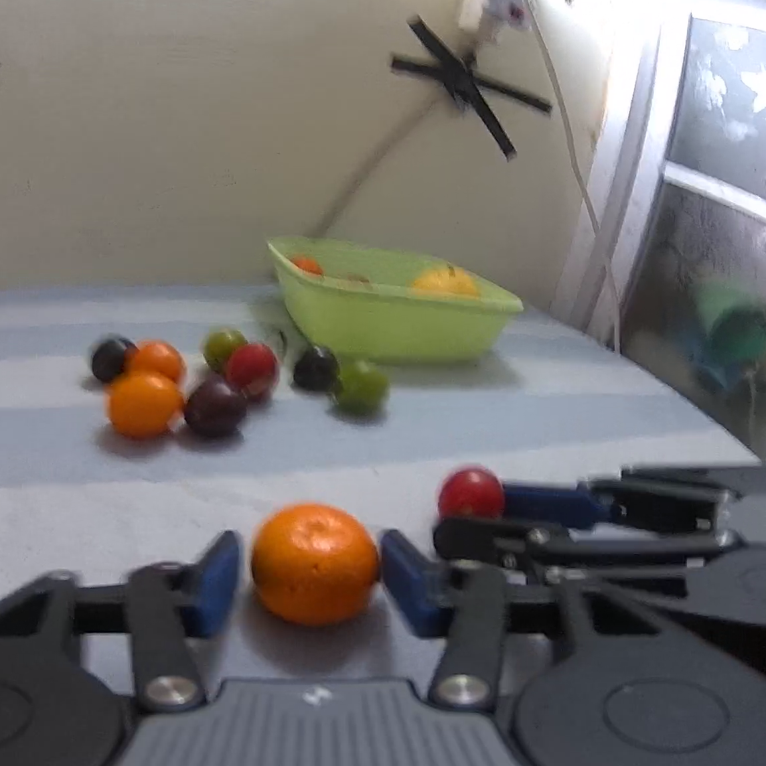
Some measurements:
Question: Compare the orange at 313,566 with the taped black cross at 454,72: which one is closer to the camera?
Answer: orange

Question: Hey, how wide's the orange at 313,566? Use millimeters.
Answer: 37

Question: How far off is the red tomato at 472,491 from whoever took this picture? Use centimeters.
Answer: 18.1

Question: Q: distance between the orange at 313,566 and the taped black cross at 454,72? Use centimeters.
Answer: 51.3

